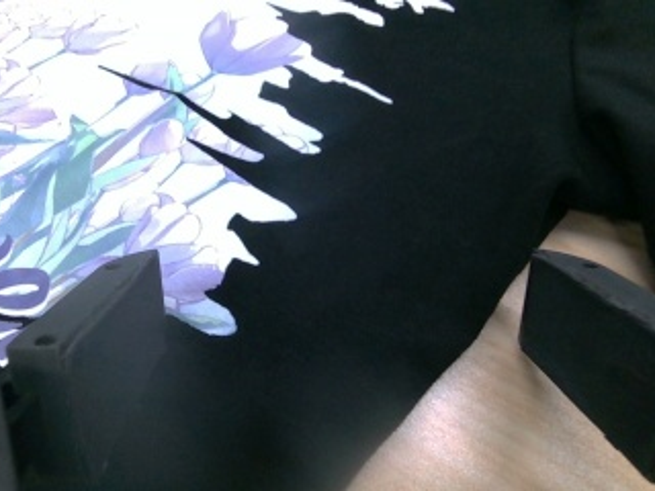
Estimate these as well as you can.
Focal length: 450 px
The depth gap between pixel (138, 305) and the farther pixel (572, 232) is 43 mm.
The camera sees pixel (324, 434) at a depth of 90 mm.
The distance from the camera to pixel (68, 60) is 140 mm.
The estimated depth of pixel (168, 451) from the camera is 88 mm.
Pixel (373, 172) appears at a camera distance of 123 mm.
From pixel (119, 58) to pixel (138, 305) it is 104 mm.
